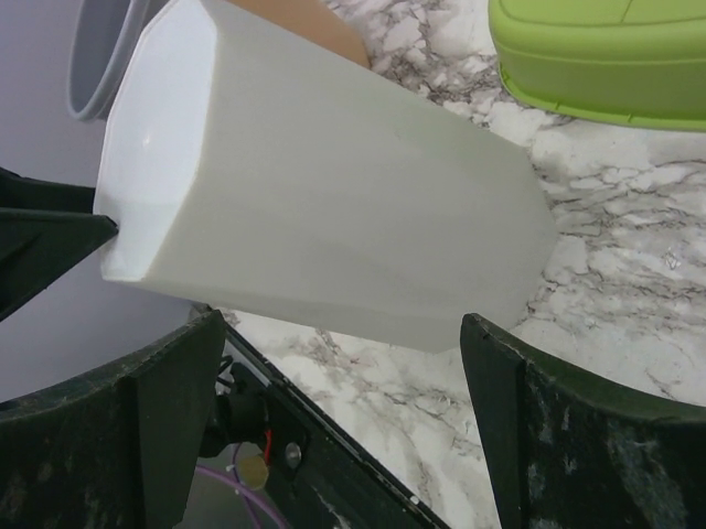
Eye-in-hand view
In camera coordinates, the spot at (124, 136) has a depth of 25.2 cm.
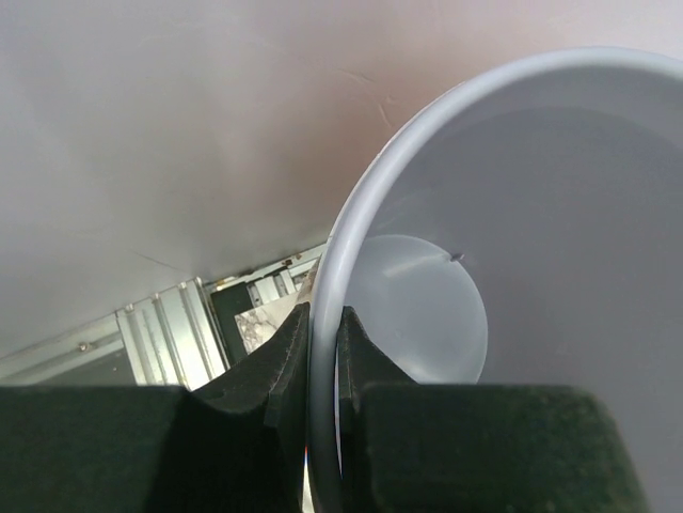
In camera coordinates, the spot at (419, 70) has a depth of 24.9 cm.
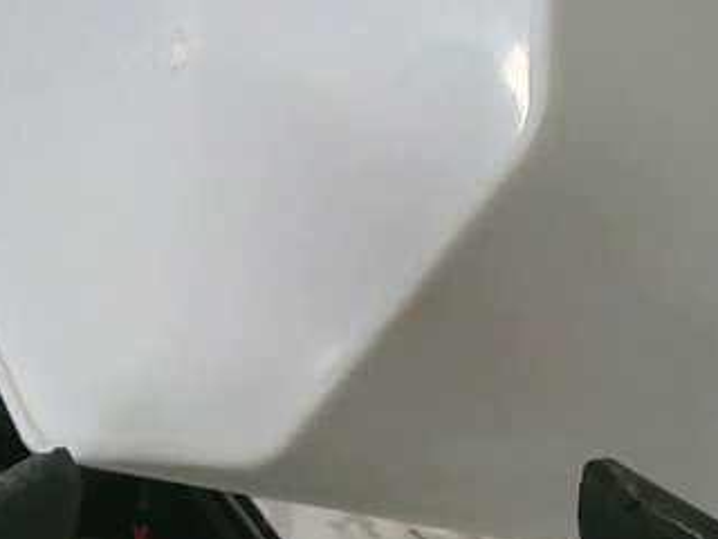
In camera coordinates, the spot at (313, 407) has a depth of 10.8 cm.
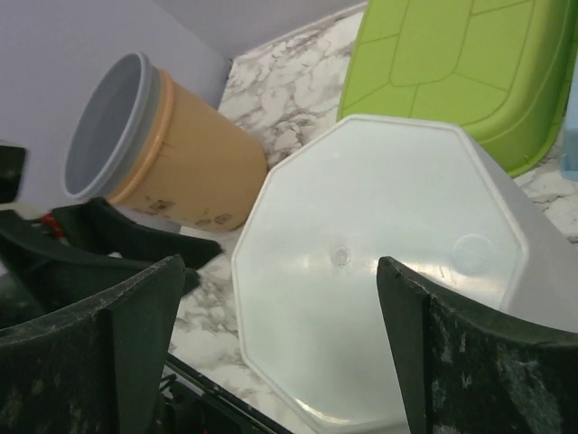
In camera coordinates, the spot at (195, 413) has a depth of 57.4 cm.
